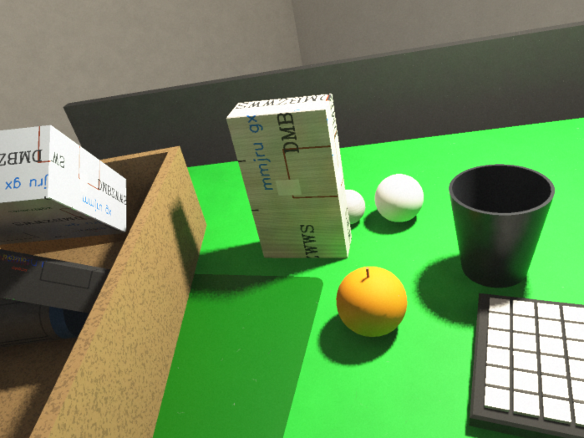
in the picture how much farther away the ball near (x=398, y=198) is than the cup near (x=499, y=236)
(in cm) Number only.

12.4

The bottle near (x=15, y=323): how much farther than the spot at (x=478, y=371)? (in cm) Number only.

10.2

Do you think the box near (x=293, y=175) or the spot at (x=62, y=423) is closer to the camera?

spot at (x=62, y=423)

